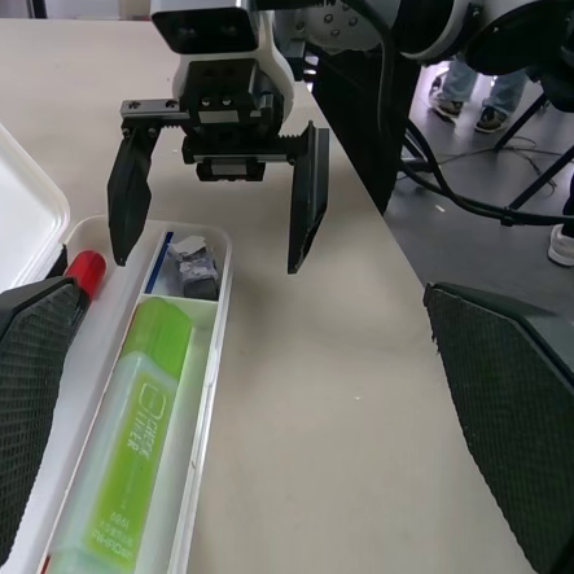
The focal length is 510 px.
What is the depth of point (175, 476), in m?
0.18
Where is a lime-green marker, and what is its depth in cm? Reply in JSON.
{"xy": [108, 505], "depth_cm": 17.2}
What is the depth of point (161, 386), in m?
0.21
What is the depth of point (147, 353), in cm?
22.3
